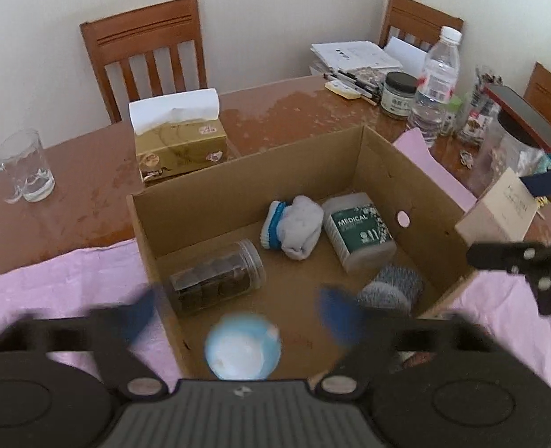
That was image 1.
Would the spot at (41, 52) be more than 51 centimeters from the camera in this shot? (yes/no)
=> Yes.
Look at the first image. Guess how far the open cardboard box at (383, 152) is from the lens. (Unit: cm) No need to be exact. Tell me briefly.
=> About 37 centimeters from the camera.
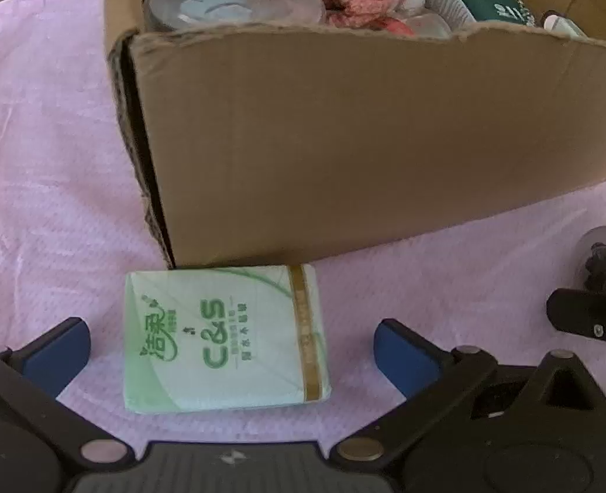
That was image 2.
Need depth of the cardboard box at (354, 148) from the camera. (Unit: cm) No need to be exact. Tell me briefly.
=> Somewhere near 11 centimeters.
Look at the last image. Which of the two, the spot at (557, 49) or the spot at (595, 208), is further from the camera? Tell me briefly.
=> Probably the spot at (595, 208).
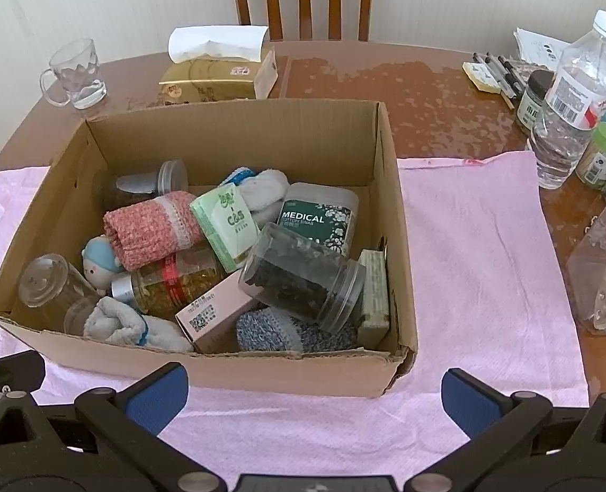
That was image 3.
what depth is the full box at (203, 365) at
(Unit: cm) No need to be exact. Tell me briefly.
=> About 22 centimeters from the camera.
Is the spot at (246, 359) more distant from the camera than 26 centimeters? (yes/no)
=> No.
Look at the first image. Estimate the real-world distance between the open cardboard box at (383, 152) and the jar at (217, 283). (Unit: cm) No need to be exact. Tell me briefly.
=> The distance is about 24 centimeters.
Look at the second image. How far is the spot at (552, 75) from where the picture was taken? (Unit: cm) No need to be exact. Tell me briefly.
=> Depth: 10 centimeters.
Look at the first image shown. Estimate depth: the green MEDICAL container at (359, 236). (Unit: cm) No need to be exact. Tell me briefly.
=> The camera is 35 centimeters from the green MEDICAL container at (359, 236).
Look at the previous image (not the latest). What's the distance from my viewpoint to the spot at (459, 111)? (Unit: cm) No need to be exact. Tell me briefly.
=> Roughly 10 centimeters.
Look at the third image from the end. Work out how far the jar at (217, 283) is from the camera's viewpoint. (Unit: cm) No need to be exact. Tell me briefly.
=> Looks like 31 centimeters.
